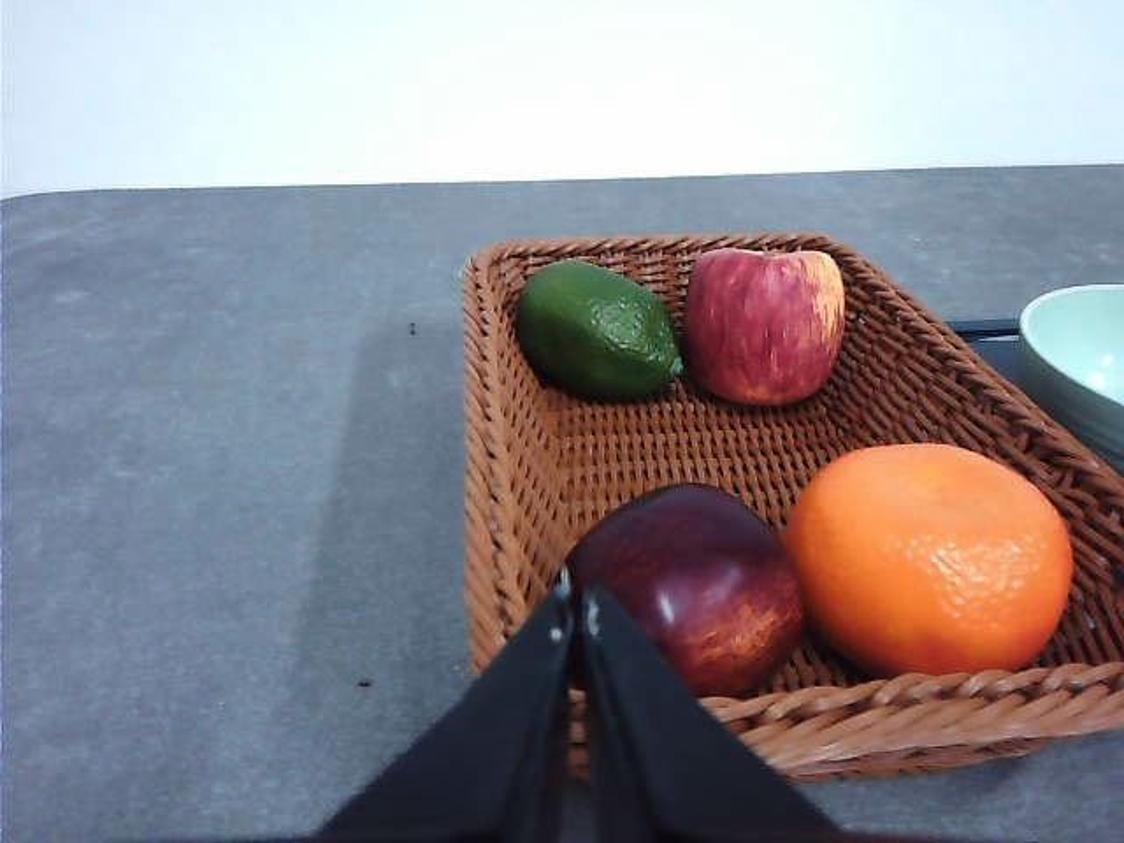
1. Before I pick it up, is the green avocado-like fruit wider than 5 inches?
no
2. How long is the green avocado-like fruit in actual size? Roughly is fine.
~3 inches
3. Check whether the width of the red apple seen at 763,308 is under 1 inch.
no
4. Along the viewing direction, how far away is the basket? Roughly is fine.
~13 inches
